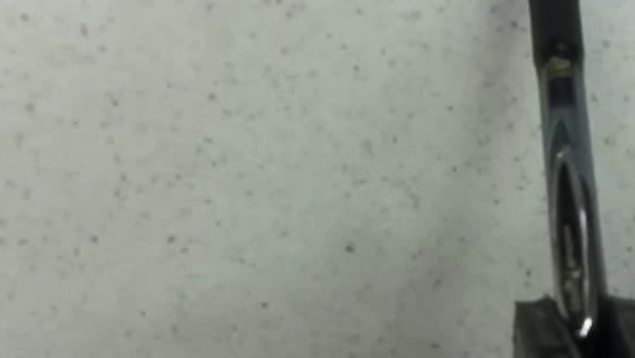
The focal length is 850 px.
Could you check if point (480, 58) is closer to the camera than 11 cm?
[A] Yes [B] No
B
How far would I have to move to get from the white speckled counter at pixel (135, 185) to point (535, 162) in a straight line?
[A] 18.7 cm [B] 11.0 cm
B
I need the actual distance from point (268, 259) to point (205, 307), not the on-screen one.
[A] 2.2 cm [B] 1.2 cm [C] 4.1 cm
A
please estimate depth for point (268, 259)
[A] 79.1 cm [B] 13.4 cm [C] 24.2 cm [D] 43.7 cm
C
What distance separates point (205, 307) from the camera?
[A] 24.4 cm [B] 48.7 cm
A
